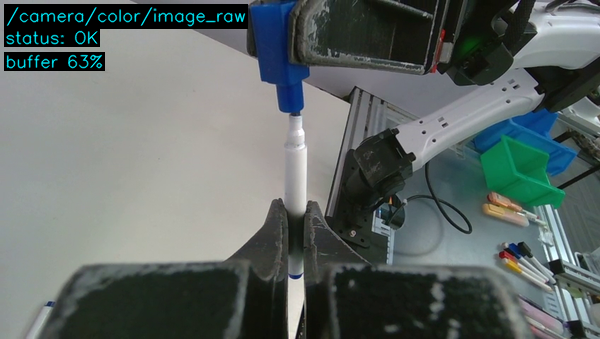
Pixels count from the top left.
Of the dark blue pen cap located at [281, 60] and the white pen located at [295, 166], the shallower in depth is the dark blue pen cap.
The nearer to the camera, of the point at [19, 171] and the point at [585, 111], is the point at [19, 171].
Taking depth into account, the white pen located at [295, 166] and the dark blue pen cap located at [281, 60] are 1.5 in apart.
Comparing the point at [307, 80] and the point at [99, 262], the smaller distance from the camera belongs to the point at [99, 262].
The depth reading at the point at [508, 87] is 16.1 in.
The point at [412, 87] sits 28.3 in from the camera.
